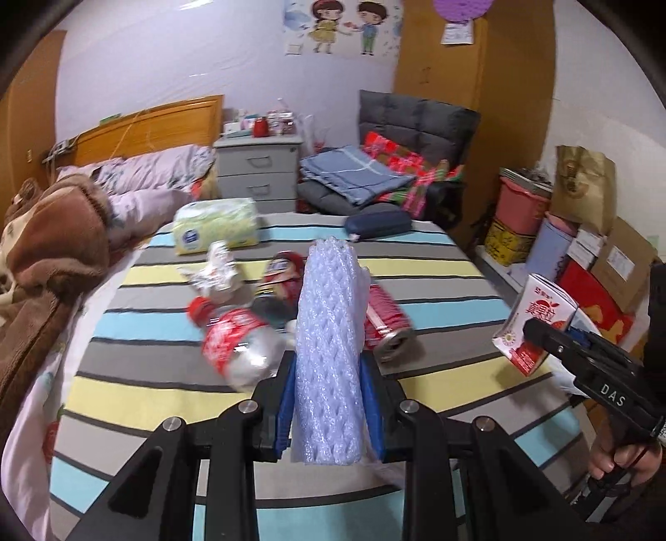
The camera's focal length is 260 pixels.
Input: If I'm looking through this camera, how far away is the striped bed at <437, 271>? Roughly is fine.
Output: 15 in
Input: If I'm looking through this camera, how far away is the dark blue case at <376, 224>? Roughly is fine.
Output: 17 in
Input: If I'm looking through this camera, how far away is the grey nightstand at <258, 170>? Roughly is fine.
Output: 40 in
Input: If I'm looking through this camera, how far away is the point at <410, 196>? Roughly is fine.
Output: 27 in
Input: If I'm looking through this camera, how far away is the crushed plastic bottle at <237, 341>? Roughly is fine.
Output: 7 in
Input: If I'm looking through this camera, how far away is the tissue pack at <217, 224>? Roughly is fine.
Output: 13 in
